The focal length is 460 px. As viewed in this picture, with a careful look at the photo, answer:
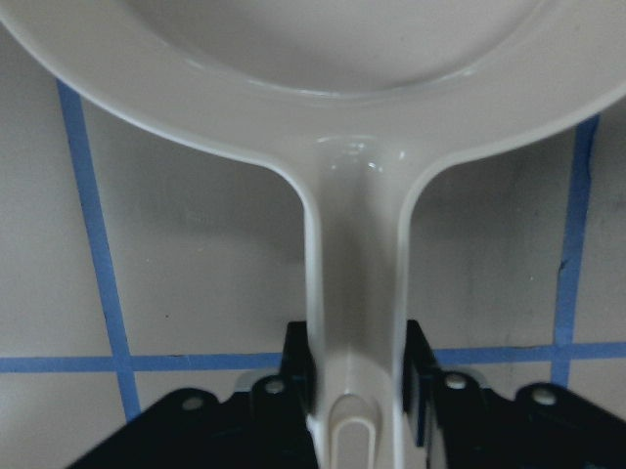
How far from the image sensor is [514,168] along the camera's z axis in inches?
8.50

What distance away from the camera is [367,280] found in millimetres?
143

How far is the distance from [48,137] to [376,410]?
19.4 cm

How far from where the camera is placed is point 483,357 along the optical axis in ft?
0.805

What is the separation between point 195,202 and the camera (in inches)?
8.86

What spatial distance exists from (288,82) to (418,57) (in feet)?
0.161

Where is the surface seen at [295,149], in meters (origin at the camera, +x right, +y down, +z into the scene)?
(-0.008, -0.025, 0.139)

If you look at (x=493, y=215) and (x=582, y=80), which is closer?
(x=582, y=80)

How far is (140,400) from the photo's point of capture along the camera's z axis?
25.9cm

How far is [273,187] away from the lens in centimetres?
22.2

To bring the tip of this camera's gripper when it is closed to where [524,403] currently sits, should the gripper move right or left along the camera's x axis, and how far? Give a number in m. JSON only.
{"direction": "right", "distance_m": 0.036}

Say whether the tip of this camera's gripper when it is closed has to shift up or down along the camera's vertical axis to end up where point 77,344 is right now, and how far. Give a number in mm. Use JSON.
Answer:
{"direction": "down", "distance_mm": 22}

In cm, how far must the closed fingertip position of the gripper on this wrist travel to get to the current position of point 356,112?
8.2

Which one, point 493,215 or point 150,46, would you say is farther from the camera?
point 493,215

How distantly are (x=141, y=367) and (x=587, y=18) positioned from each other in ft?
0.852

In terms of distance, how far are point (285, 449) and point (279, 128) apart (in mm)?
99

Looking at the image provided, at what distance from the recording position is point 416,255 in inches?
9.05

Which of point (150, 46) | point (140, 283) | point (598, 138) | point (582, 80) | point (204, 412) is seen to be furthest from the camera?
point (140, 283)

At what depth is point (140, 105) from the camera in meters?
0.127

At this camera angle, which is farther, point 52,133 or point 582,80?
point 52,133

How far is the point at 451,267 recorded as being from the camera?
0.758ft

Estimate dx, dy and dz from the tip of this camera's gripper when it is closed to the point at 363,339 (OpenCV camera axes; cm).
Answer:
(0.2, -0.5, -1.4)

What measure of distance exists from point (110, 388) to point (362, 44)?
226 millimetres

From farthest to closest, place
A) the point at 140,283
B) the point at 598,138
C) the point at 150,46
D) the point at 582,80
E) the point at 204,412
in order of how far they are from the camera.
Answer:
1. the point at 140,283
2. the point at 598,138
3. the point at 150,46
4. the point at 582,80
5. the point at 204,412

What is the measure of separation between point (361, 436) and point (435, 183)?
12.5 cm

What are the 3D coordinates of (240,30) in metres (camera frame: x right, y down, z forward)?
(-0.029, -0.073, 0.165)

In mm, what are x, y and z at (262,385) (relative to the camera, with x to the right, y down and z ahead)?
(-14, 36, 109)
